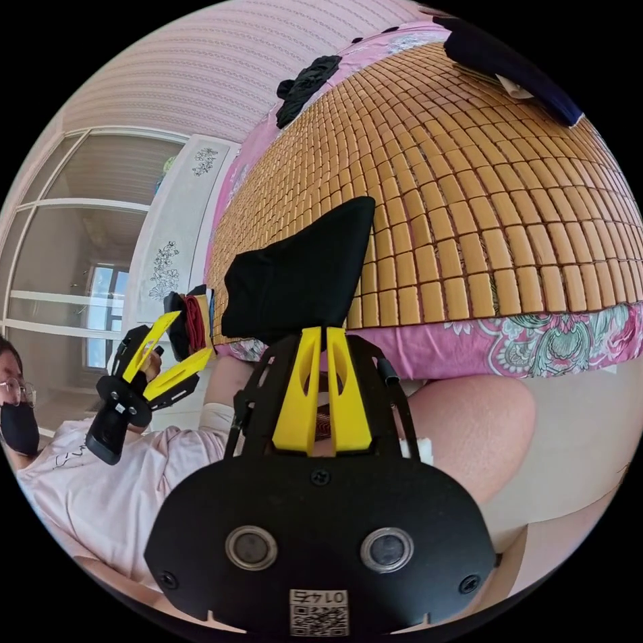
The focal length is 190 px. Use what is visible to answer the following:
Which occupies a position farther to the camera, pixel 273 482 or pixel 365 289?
pixel 365 289

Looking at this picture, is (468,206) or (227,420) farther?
(227,420)

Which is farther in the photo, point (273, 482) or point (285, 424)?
point (285, 424)

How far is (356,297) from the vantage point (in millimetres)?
238

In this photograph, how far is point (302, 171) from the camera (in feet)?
1.260

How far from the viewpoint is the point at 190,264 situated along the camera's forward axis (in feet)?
3.578

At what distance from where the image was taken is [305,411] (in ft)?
0.221

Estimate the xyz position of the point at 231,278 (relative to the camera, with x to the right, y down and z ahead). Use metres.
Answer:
(-0.276, -0.132, 0.536)

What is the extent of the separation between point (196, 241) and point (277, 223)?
1085mm

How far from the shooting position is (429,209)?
17.0 centimetres

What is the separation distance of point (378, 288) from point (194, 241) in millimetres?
1414

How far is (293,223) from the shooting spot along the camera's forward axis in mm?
372

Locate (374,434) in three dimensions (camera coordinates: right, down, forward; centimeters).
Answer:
(1.9, 4.0, 5.8)

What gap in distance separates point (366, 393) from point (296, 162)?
58.3cm

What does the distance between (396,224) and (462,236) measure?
83 mm

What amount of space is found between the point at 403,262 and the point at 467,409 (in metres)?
0.162

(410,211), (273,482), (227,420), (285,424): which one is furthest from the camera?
(227,420)

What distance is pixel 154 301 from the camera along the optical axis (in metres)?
0.939

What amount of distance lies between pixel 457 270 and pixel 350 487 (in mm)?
190

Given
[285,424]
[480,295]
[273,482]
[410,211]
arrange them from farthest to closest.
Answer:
[410,211], [480,295], [285,424], [273,482]

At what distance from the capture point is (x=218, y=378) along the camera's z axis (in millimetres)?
567

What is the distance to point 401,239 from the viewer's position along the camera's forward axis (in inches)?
7.75

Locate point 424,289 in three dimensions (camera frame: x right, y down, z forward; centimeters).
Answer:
(10.4, -3.3, 17.3)
